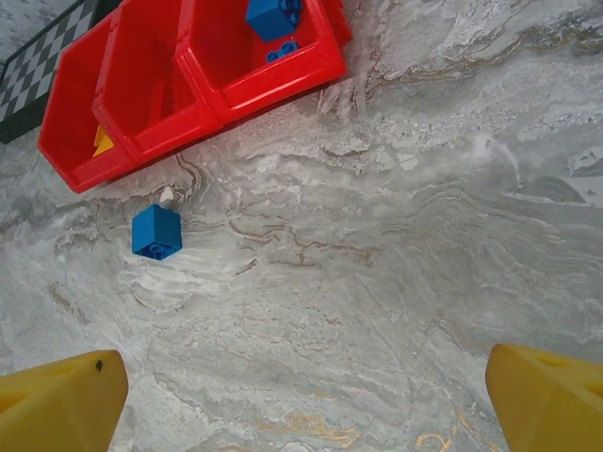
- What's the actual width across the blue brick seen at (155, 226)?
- 4.4 cm
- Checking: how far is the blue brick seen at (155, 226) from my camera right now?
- 33.1 cm
